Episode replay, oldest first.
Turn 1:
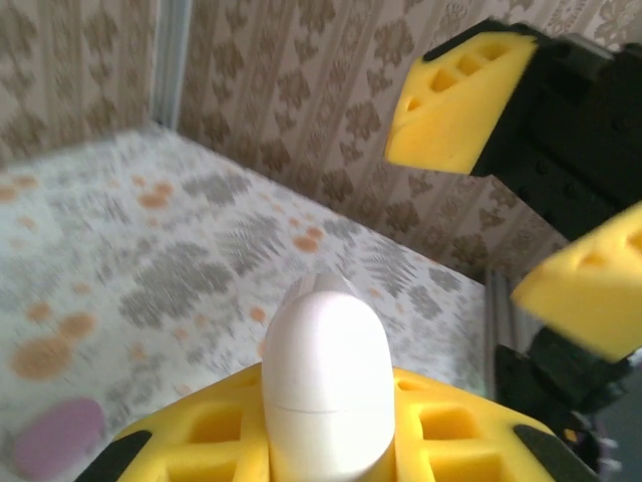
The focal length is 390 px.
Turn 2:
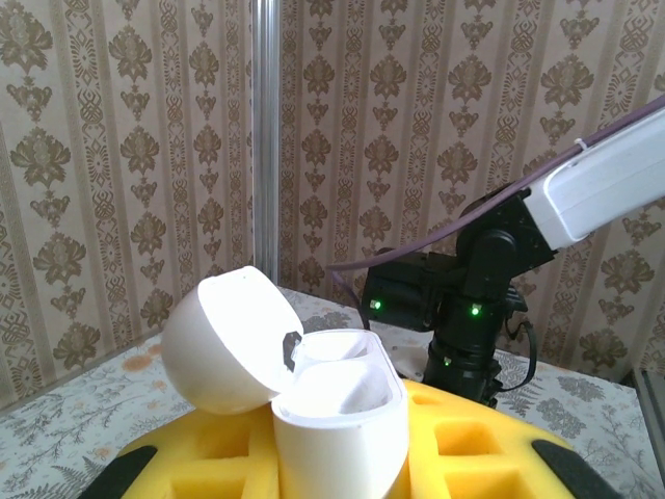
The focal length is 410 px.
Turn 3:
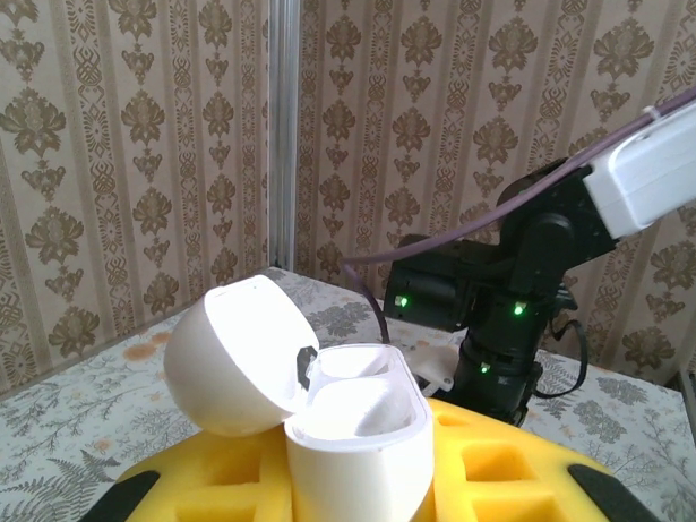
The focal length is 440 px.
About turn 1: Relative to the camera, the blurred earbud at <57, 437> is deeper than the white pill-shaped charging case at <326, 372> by 22.8 cm.
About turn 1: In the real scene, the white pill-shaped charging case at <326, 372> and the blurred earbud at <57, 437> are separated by 32.5 cm, point to point.
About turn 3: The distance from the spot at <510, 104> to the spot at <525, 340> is 44.8 cm.
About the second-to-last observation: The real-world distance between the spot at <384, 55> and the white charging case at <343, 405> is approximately 74.1 cm.
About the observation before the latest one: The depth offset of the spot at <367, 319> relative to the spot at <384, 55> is -31.1 cm.
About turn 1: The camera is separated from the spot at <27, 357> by 34.4 cm.
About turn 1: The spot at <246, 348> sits 42.8 cm from the camera.
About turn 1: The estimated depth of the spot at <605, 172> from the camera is 14.6 cm.
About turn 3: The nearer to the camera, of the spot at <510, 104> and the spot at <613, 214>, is the spot at <613, 214>.
